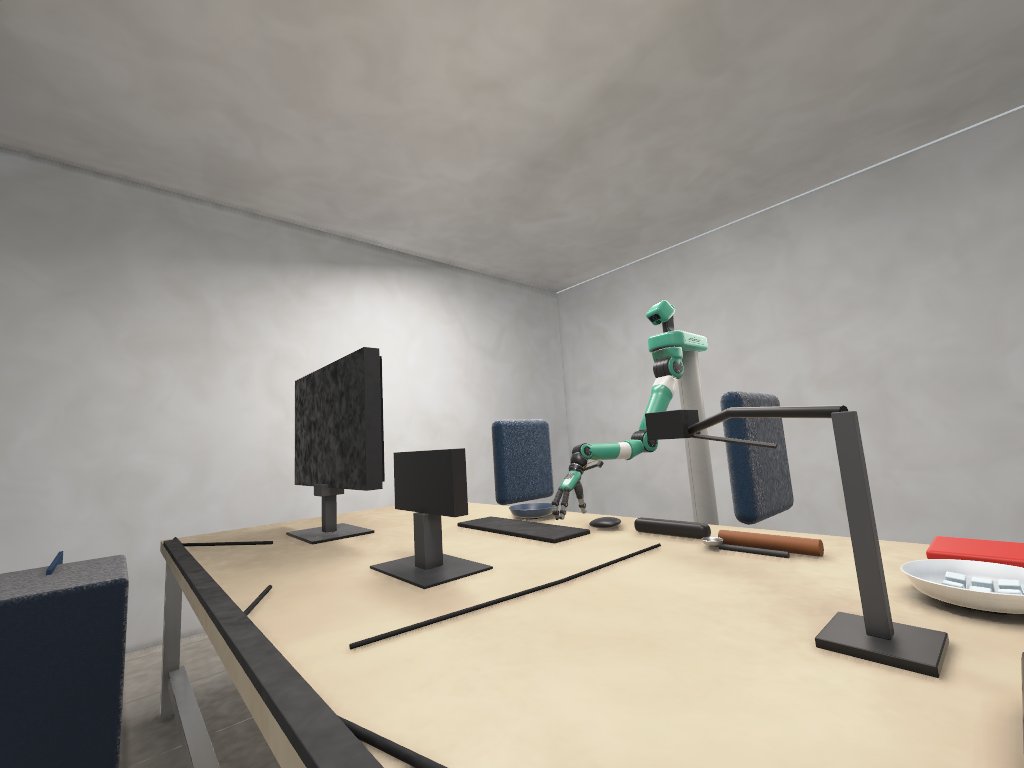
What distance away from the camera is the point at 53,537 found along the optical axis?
2.510m

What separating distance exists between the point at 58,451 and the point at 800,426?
5128mm

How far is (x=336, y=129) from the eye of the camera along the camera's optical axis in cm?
262.6

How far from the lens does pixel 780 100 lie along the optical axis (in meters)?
2.620

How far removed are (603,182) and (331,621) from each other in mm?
3320

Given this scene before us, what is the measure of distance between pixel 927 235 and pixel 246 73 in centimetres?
438.2

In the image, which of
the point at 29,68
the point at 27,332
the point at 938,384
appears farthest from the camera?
the point at 938,384

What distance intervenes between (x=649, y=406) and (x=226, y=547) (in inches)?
76.75

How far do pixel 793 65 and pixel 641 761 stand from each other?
314.7cm

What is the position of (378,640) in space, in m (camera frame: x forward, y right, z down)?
(0.812, -0.244, 0.469)

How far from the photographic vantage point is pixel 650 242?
4.430 meters

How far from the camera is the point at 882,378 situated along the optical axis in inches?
129.40

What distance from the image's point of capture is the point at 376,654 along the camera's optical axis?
76.1 cm

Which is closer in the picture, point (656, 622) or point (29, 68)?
point (656, 622)

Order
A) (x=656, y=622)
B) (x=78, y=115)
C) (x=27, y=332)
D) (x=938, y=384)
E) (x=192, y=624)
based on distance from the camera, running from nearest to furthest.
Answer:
(x=656, y=622)
(x=78, y=115)
(x=27, y=332)
(x=192, y=624)
(x=938, y=384)

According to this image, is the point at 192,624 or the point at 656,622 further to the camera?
the point at 192,624

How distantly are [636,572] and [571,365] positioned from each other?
4.510 metres

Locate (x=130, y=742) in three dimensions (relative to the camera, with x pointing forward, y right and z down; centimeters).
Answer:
(177.6, -152.5, 143.3)

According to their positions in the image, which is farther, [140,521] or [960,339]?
[960,339]

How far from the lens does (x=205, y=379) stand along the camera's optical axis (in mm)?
3093

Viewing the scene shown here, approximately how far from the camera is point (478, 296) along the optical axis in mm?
4854

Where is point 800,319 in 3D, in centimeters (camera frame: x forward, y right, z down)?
(370.2, 240.4, -53.8)

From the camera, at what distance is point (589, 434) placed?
5.303 metres
